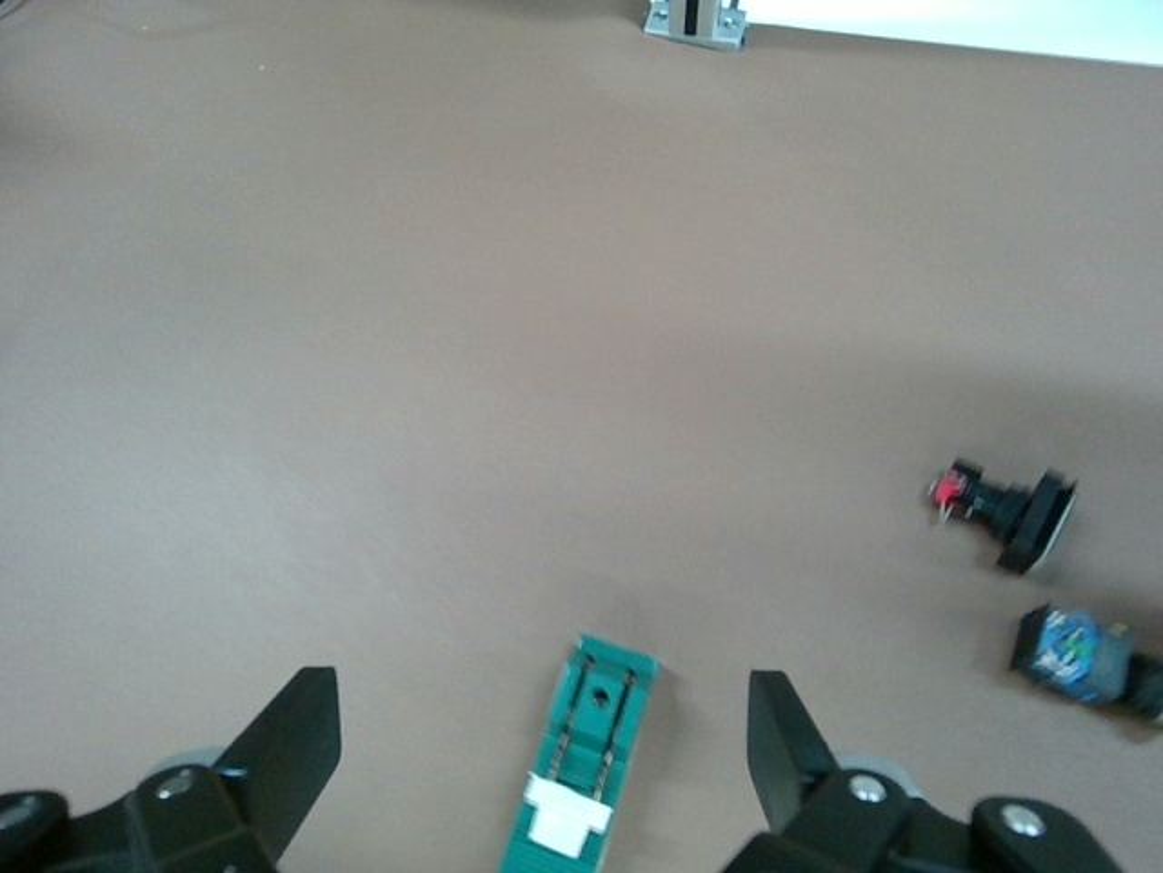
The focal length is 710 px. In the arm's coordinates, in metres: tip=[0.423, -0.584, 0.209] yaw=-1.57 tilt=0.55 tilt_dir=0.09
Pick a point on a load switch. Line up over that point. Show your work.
Load switch: pixel (582, 764)
Spot straight below the gripper: (590, 748)
Error right in the picture ~ -0.004 m
Error up in the picture ~ -0.006 m
Picture right, in the arm's axes = (cos(yaw), sin(yaw)) = (cos(-1.57), sin(-1.57)) = (0.001, -1.000)
Picture up, in the arm's axes = (-sin(yaw), cos(yaw)) = (1.000, 0.001)
Move = error right * picture right + error up * picture up = -0.004 * (0.001, -1.000) + (-0.006) * (1.000, 0.001) = (-0.006, 0.004) m
New position = tip + move = (0.423, -0.584) + (-0.006, 0.004) = (0.417, -0.580) m
Distance to move = sqrt((-0.006)**2 + 0.004**2) = 0.007 m
Lined up before the move (within 0.02 m)? 0.007 < 0.02, so yes
